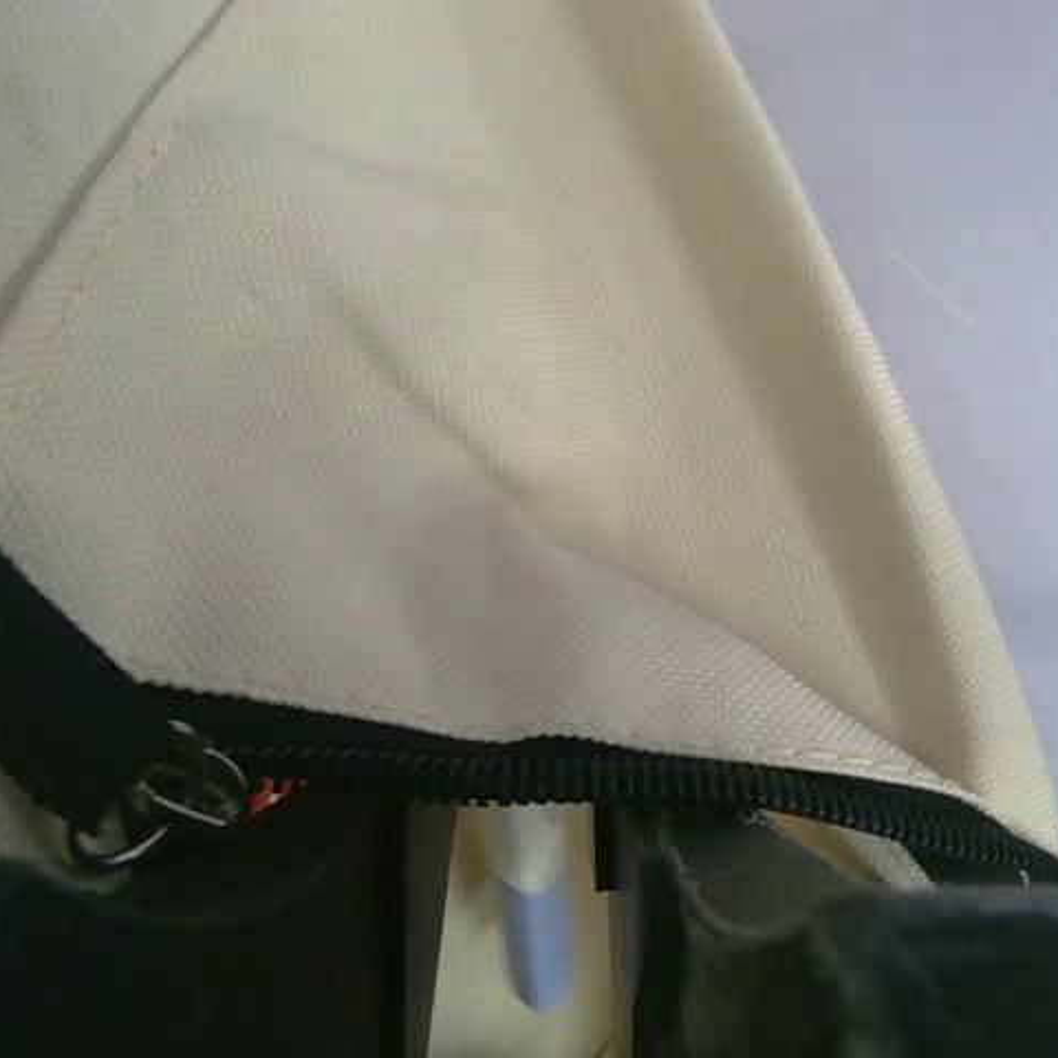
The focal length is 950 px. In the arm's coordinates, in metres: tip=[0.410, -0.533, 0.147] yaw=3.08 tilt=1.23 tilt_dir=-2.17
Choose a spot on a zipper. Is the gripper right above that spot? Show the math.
Zipper: pixel (629, 776)
Going straight down, the gripper lands at: (537, 698)
Gap right in the image ≈ -0.034 m (as if seen from straight overhead; perspective puts the point's pixel right of the landing spot)
Gap up in the image ≈ -0.005 m
Image right, in the arm's axes = (cos(yaw), sin(yaw)) = (cos(3.08), sin(3.08)) = (-0.998, 0.062)
Image up, in the arm's axes = (-sin(yaw), cos(yaw)) = (-0.062, -0.998)
Move = gap right × image right + gap up × image up = -0.034 × (-0.998, 0.062) + (-0.005) × (-0.062, -0.998) = (0.034, 0.003) m
Goal = tip + move = (0.410, -0.533) + (0.034, 0.003) = (0.444, -0.530) m
Length of the move = √(0.034² + 0.003²) = 0.034 m
Lined up (within 0.02 m)? 0.034 ≥ 0.02, so no
